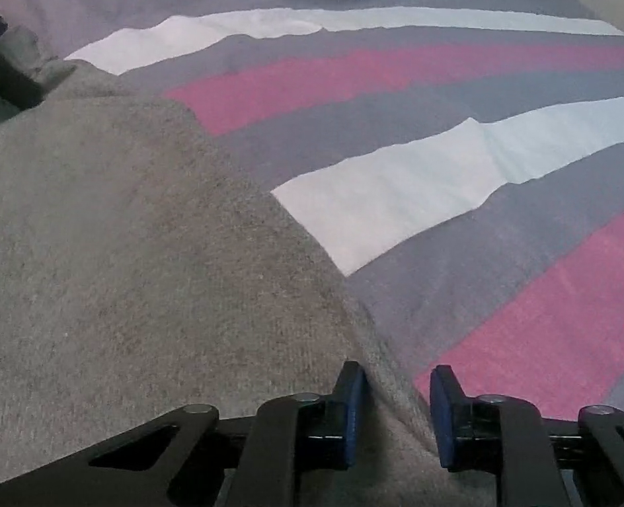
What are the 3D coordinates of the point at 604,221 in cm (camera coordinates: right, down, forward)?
(14.7, -1.7, 21.8)

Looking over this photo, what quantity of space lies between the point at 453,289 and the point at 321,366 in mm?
65

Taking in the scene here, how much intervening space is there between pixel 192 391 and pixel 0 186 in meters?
0.11

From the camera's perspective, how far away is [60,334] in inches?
4.85

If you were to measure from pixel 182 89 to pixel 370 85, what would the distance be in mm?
108

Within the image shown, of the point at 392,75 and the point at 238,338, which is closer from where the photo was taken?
the point at 238,338

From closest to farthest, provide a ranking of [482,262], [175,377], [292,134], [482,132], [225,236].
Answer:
1. [175,377]
2. [225,236]
3. [482,262]
4. [292,134]
5. [482,132]

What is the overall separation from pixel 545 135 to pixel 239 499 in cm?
28.0

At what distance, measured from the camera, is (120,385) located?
0.12 meters

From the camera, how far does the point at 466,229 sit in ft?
0.63

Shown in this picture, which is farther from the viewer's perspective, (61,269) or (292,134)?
(292,134)

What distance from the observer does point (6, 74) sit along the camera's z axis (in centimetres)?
21.7

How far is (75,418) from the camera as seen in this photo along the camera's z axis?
10.8 cm

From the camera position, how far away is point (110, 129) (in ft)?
0.61

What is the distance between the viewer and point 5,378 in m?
0.11

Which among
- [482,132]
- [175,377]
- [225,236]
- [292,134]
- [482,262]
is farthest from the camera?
[482,132]

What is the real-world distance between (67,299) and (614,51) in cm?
66.1

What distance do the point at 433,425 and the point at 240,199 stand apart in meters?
0.10

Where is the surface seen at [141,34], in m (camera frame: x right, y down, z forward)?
(-0.115, -0.139, 0.283)

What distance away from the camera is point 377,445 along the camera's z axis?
0.12m

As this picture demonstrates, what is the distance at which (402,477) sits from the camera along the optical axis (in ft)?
0.36

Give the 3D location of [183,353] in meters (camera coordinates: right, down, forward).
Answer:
(-0.035, 0.026, 0.126)

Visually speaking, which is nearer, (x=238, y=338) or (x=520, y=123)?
(x=238, y=338)
